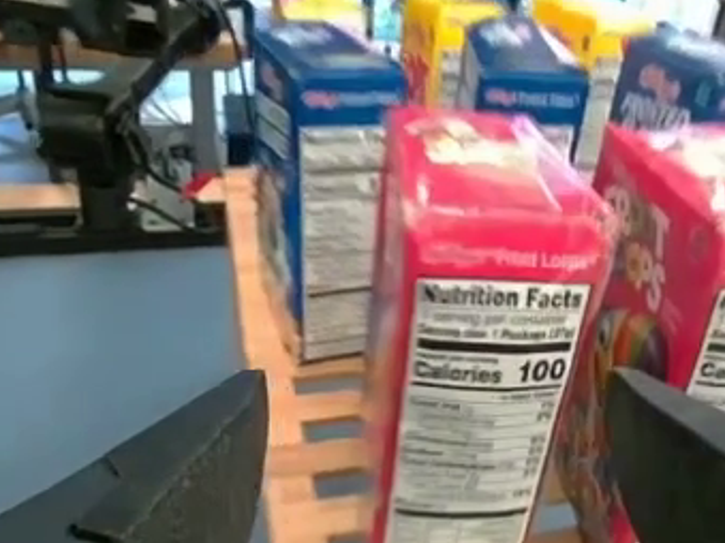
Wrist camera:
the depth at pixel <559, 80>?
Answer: The depth is 25.1 centimetres.
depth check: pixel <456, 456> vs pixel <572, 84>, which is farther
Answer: Pixel <572, 84>, I'd say.
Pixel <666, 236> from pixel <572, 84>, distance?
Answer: Estimated: 10.1 centimetres.
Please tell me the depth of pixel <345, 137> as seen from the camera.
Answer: That's 24.5 centimetres.
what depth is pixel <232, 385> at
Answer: Around 10.0 centimetres.
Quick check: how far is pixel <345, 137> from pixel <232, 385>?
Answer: ~15.9 centimetres
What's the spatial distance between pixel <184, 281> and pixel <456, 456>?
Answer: About 56.2 centimetres apart.
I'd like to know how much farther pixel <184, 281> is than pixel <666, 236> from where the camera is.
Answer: About 53.2 centimetres.
